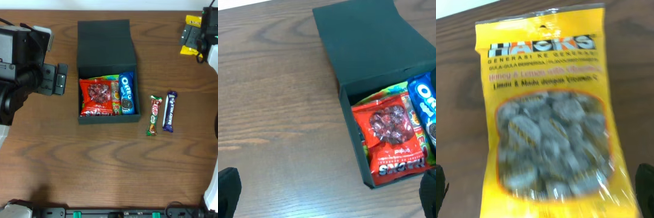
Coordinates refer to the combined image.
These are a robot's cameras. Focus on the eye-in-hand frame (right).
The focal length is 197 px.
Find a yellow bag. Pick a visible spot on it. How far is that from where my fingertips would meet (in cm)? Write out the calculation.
Where the fingertips would meet: pixel (536, 180), depth ≈ 9.5 cm
Yellow bag: pixel (548, 115), depth ≈ 14.3 cm
Forward = object depth − fingertip depth = 14.3 − 9.5 = 4.8 cm
Right of the fingertips ≈ 0.8 cm
Down from the fingertips ≈ -3.0 cm
Straight-line distance = √(forward² + right² + down²) = √(4.8² + 0.8² + (-3.0)²) = 5.7 cm
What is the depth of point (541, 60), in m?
0.156
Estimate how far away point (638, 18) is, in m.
0.194
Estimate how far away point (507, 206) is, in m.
0.133
